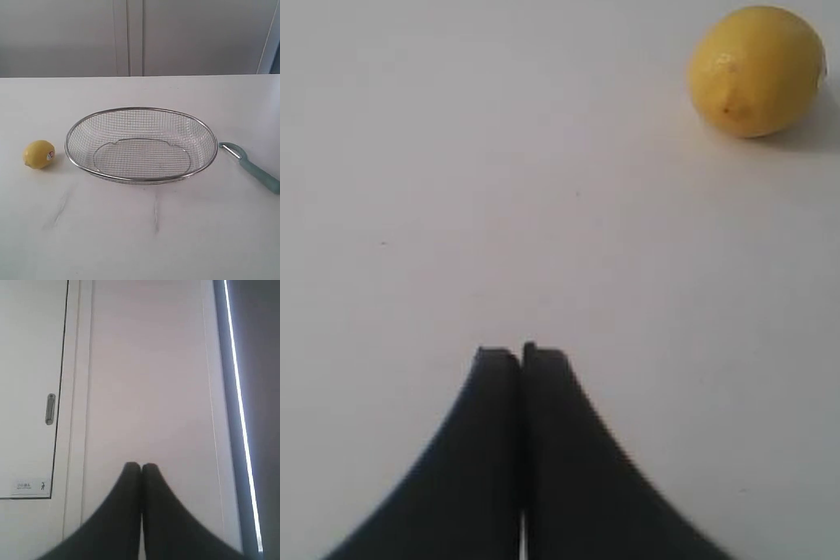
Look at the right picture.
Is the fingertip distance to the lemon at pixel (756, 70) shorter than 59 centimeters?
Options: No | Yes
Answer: Yes
